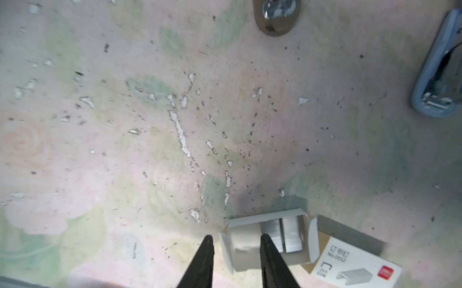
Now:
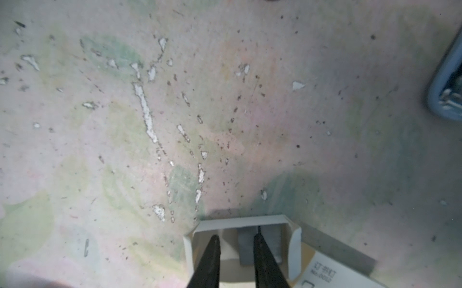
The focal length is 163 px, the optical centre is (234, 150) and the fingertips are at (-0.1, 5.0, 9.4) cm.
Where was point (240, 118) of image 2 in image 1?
[258, 131]
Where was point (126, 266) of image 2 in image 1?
[168, 264]
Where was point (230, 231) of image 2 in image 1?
[255, 225]
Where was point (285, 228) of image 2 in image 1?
[302, 219]
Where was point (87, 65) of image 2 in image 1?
[132, 100]
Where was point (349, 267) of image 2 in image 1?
[361, 249]
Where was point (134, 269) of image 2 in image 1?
[175, 266]
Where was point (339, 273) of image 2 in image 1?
[352, 253]
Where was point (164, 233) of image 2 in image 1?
[199, 232]
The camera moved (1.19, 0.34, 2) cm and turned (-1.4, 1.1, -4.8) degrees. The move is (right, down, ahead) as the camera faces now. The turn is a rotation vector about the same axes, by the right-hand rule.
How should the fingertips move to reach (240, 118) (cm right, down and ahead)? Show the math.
In image 1: (258, 131)
Lens distortion: small
Corrected for the turn = (258, 131) rotated by (1.4, -1.1, 4.8) degrees = (257, 129)
Shift in x = 257 - 240 = 17 px
Pixels from centre = 257 - 234 = 23 px
Depth = (focal length × move right - pixels from centre × move ahead) / shift = (163 × 1.19 - 23 × 2) / 17 = (193.97 - 46) / 17 = 147.97 / 17 = 8.7 cm
Right of the camera = (x - centre x) × depth / focal length = (240 - 234) × 8.7 / 163 = 0.3 cm
Down from the camera = (y - centre y) × depth / focal length = (118 - 150) × 8.7 / 163 = -1.7 cm
Offset = (right, down, depth) - fingertips = (0.3, -1.7, 8.7) - (-0.1, 5.0, 9.4) = (0.4, -6.7, -0.7) cm
Would closing now pinch that exact spot? no
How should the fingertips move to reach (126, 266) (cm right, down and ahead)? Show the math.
In image 1: (168, 264)
Lens distortion: small
Corrected for the turn = (168, 264) rotated by (1.4, -1.1, 4.8) degrees = (156, 253)
Shift in x = 156 - 126 = 30 px
Pixels from centre = 156 - 234 = -78 px
Depth = (focal length × move right - pixels from centre × move ahead) / shift = (163 × 1.19 - (-78) × 2) / 30 = (193.97 - (-156)) / 30 = 349.97 / 30 = 11.7 cm
Right of the camera ≈ -7.8 cm
Down from the camera ≈ 7.8 cm
Offset = (right, down, depth) - fingertips = (-7.8, 7.8, 11.7) - (-0.1, 5.0, 9.4) = (-7.7, 2.8, 2.3) cm
Would closing now pinch that exact spot? no
